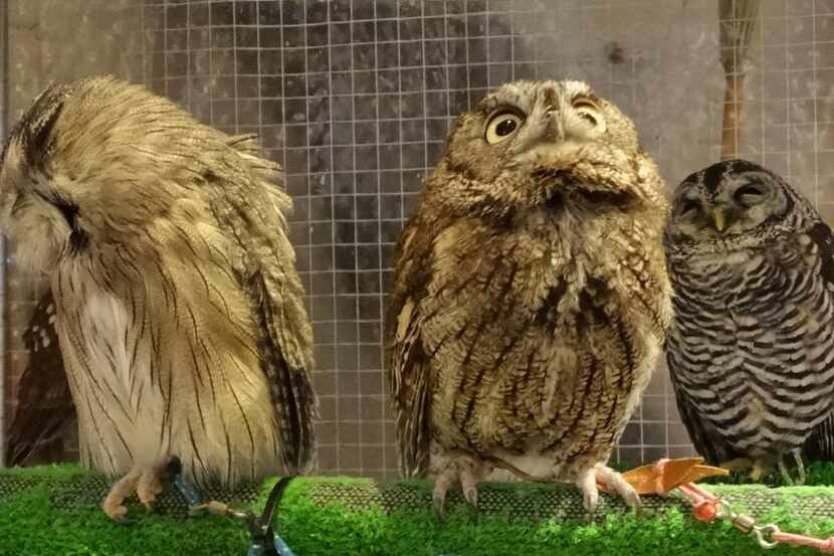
**Distance of the point at (x=28, y=140) from the lens in m? Number only.**
0.726

**Could you tell me how far apart the owl near (x=529, y=296) and the point at (x=28, y=140) really are in m? Number only.**
0.261

**Looking at this photo, is the owl near (x=529, y=296) or the point at (x=45, y=433) farther from where the picture was taken?**
point at (x=45, y=433)

**What's the camera's distance to the point at (x=379, y=177) in m? Number only.**
0.967

